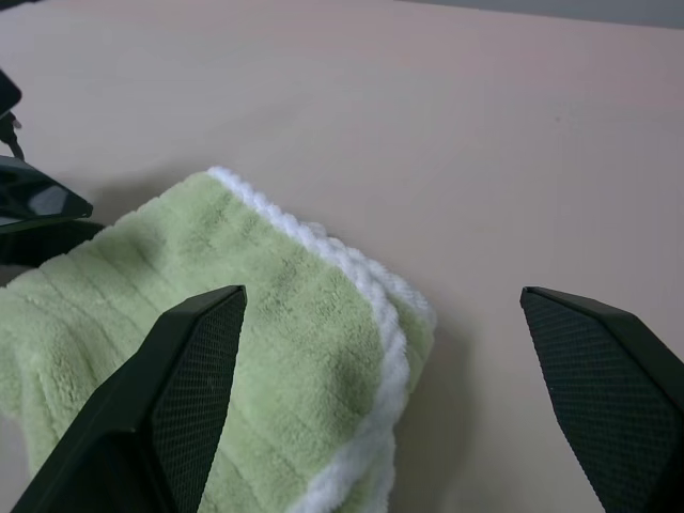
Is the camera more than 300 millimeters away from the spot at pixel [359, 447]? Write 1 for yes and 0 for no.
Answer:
0
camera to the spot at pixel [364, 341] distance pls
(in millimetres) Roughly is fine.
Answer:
It's about 150 millimeters away.
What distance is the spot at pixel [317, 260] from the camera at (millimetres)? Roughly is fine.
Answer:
About 181 millimeters from the camera.
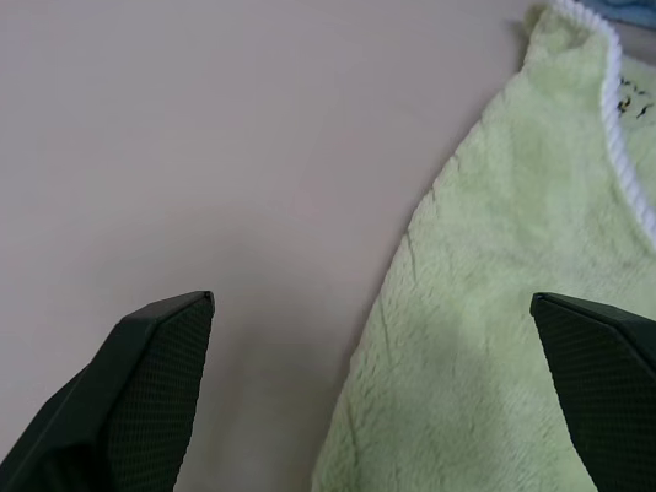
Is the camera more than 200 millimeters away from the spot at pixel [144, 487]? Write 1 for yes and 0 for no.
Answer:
0
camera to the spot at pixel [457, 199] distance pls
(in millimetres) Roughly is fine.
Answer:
It's about 188 millimeters away.
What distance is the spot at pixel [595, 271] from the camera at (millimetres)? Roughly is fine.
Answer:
About 179 millimeters from the camera.
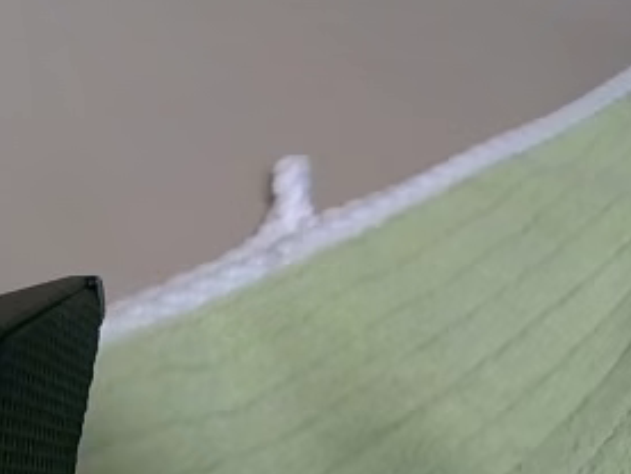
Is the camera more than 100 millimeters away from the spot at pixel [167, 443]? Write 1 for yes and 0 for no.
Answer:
1
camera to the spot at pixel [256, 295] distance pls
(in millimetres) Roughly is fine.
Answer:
It's about 199 millimeters away.
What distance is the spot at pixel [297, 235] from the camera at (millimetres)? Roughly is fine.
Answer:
About 223 millimeters from the camera.
